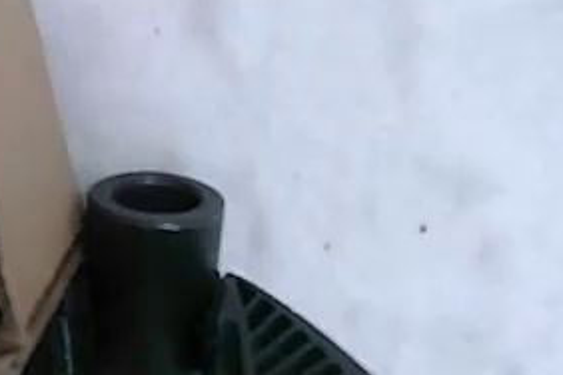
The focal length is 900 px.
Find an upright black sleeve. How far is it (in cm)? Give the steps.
Location: (148, 292)
Edges: (70, 303), (213, 319)
Apparent span = √((213 - 70)² + (319 - 303)²) = 144 px
Real span ≈ 1.9 cm
Distance from the camera = focal length × real span / apparent span = 900 × 1.9 / 144 = 11.9 cm
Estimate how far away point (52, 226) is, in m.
0.109
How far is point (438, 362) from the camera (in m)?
0.131
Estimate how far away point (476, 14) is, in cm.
11.6
